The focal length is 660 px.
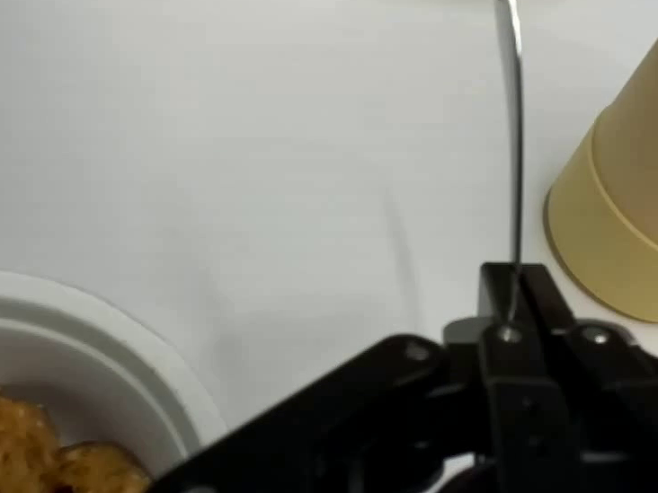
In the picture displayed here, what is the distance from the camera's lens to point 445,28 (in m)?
0.36

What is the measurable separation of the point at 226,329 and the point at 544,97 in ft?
0.70

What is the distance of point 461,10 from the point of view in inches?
14.72

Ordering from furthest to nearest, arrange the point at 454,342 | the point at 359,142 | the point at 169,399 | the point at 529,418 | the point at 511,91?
the point at 511,91, the point at 359,142, the point at 169,399, the point at 454,342, the point at 529,418

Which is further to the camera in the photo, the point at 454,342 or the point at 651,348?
the point at 651,348

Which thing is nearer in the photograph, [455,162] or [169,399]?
[169,399]

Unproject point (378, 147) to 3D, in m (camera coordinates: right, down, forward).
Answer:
(0.024, -0.047, 0.311)

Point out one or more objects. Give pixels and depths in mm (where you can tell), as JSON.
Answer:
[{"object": "plain white round bowl", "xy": [99, 347], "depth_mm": 171}, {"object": "thin silver spoon", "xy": [516, 133]}]

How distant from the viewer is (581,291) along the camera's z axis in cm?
28.7

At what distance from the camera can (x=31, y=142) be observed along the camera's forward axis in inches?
11.08

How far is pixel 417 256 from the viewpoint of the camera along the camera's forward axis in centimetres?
28.3

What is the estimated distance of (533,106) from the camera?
1.126 feet

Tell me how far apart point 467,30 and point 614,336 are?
0.922 ft

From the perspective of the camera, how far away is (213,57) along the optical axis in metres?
0.32

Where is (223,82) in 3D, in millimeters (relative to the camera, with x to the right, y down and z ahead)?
(-49, -78, 316)

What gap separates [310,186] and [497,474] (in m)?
0.22

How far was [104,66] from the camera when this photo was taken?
30.9cm

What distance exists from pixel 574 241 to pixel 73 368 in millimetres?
203
